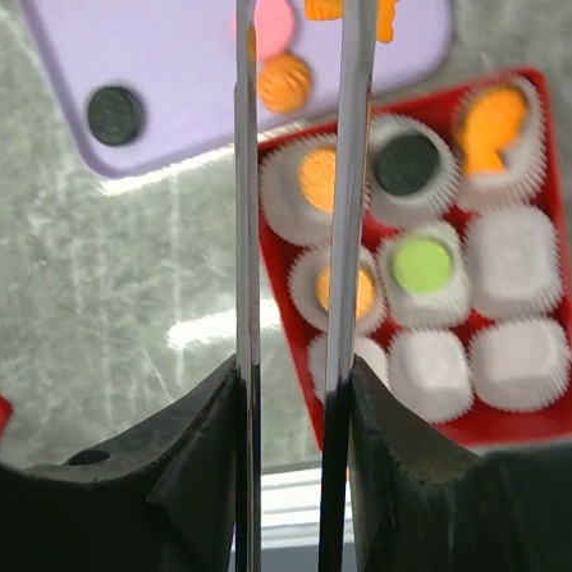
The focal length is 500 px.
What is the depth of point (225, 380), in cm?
12.0
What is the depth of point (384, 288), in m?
0.399
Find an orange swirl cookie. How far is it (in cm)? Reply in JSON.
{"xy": [286, 79], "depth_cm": 35.9}
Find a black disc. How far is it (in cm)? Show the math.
Location: (408, 163)
Edge pixels: (382, 188), (429, 141)
Apparent size = √((429 − 382)² + (188 − 141)²) = 66 px
Physical size ≈ 4.6 cm
Distance from the camera = focal length × physical size ÷ apparent size = 500 × 4.6 ÷ 66 = 34.8 cm
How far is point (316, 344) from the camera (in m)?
0.419
